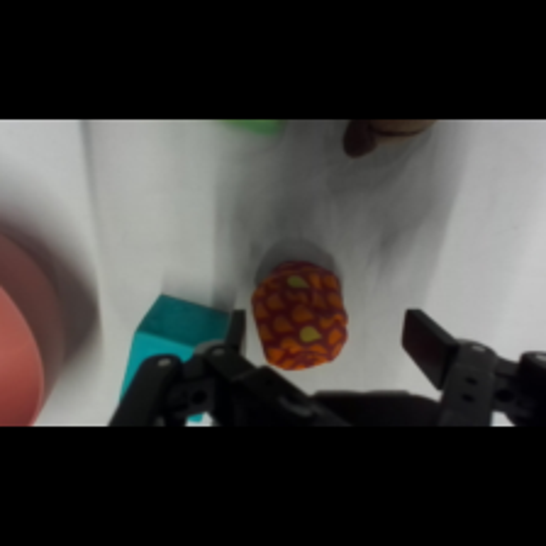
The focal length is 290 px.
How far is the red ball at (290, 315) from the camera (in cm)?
17.7
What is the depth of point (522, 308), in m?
0.227
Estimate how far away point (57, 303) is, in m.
0.187
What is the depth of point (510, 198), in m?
0.199
